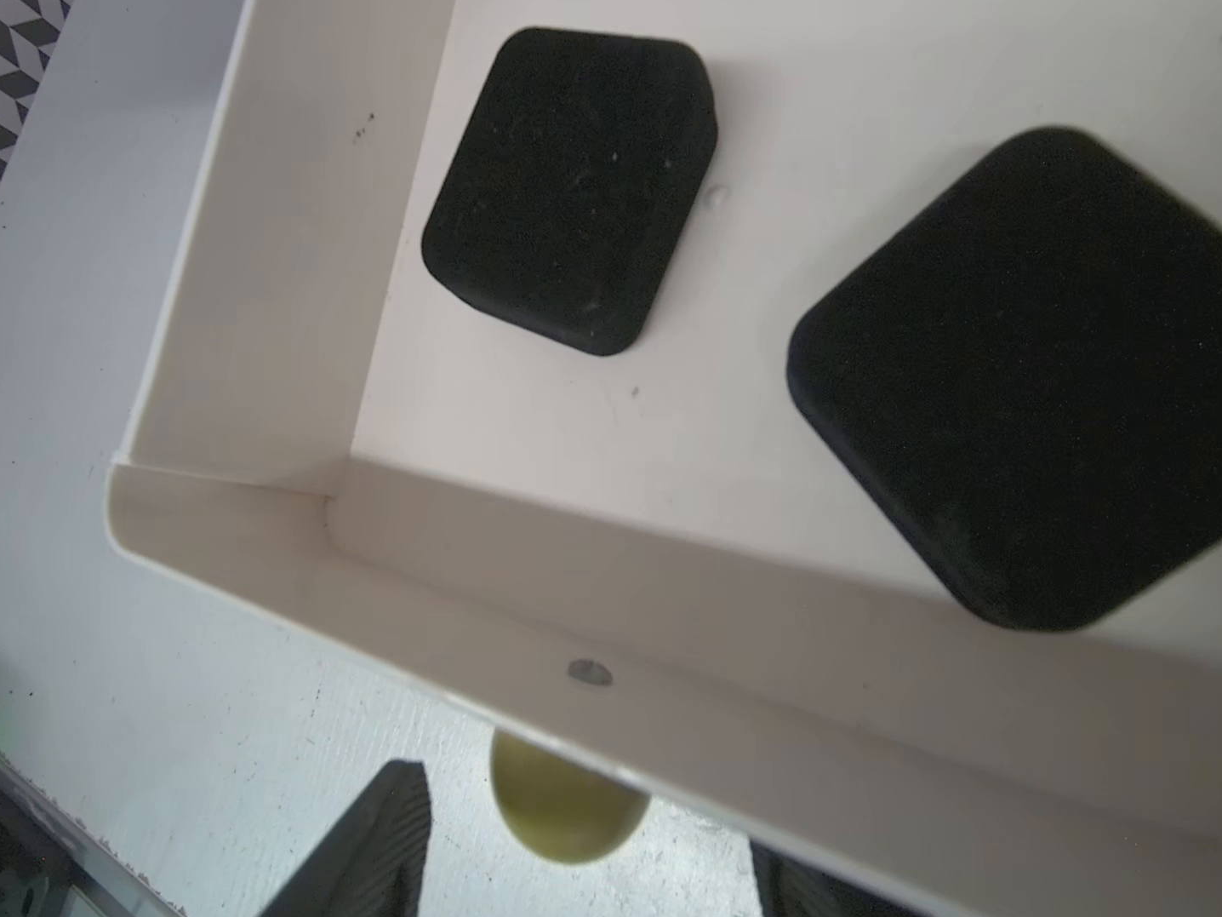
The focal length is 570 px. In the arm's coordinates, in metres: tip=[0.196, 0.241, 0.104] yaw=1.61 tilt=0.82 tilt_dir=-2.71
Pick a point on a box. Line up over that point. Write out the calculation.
Box: pixel (551, 510)
Going straight down, the gripper lands at: (678, 706)
Gap right in the picture ≈ -0.015 m
Gap up in the picture ≈ 0.047 m
Picture right, in the arm's axes = (cos(yaw), sin(yaw)) = (cos(1.61), sin(1.61)) = (-0.039, 0.999)
Picture up, in the arm's axes = (-sin(yaw), cos(yaw)) = (-0.999, -0.039)
Move = gap right × picture right + gap up × picture up = -0.015 × (-0.039, 0.999) + 0.047 × (-0.999, -0.039) = (-0.046, -0.017) m
Goal = tip + move = (0.196, 0.241) + (-0.046, -0.017) = (0.150, 0.224) m
Distance to move = √((-0.046)² + (-0.017)²) = 0.049 m
Already lined up (within 0.02 m)? 0.049 ≥ 0.02, so no
